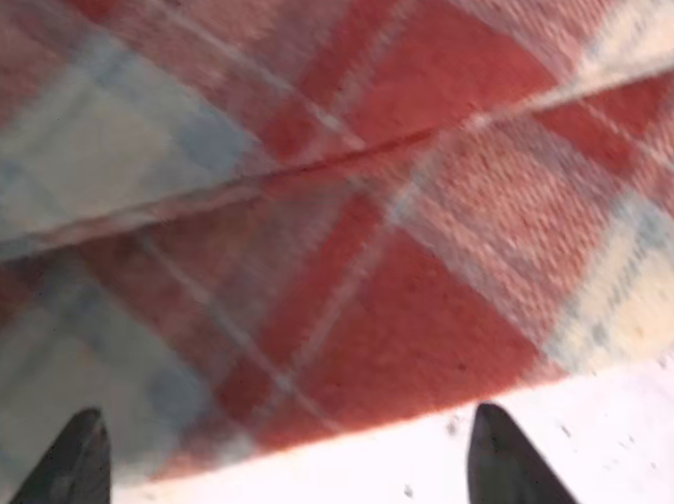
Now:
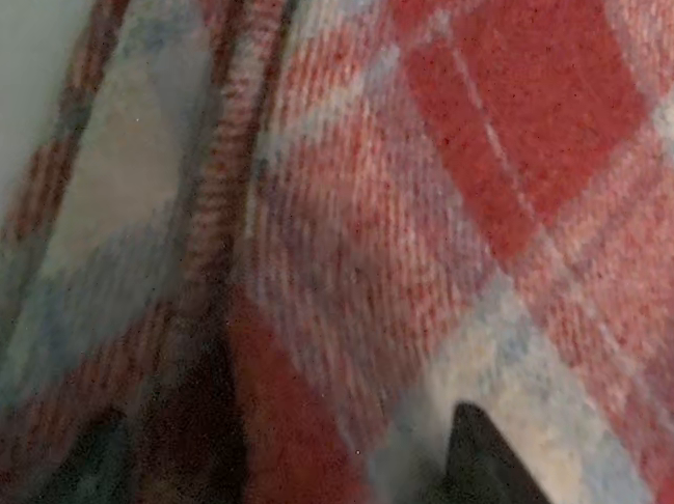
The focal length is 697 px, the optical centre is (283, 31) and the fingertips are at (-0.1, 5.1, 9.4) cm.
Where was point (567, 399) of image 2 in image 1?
[161, 92]
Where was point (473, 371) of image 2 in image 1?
[65, 100]
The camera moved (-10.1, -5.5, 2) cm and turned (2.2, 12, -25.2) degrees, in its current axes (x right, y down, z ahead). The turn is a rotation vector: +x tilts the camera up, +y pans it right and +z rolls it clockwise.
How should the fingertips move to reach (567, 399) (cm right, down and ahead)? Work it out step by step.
In image 1: (161, 92)
Lens distortion: small
With the camera's turn undone = (161, 92) rotated by (-2.2, -12, 25.2) degrees = (-15, 28)
Shift in x = -15 - 567 = -582 px
Pixels from centre = -15 - 283 = -298 px
Depth = (focal length * move right - pixels from centre * move ahead) / shift = (697 * (-10.1) - (-298) * 2) / (-582) = (-7039.7 - (-596)) / (-582) = -6443.7 / (-582) = 11.1 cm
Right of the camera: about 4.5 cm
Down from the camera: about 5.5 cm
Offset = (right, down, depth) - fingertips = (4.5, 5.5, 11.1) - (-0.1, 5.1, 9.4) = (4.6, 0.4, 1.7) cm
Between the fingers? maybe
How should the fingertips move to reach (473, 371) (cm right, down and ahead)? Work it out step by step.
In image 1: (65, 100)
Lens distortion: small
With the camera's turn undone = (65, 100) rotated by (-2.2, -12, 25.2) degrees = (-121, -9)
Shift in x = -121 - 473 = -594 px
Pixels from centre = -121 - 283 = -404 px
Depth = (focal length * move right - pixels from centre * move ahead) / shift = (697 * (-10.1) - (-404) * 2) / (-594) = (-7039.7 - (-808)) / (-594) = -6231.7 / (-594) = 10.5 cm
Right of the camera: about 2.9 cm
Down from the camera: about 4.8 cm
Offset = (right, down, depth) - fingertips = (2.9, 4.8, 10.5) - (-0.1, 5.1, 9.4) = (3.0, -0.3, 1.1) cm
Between the fingers? maybe
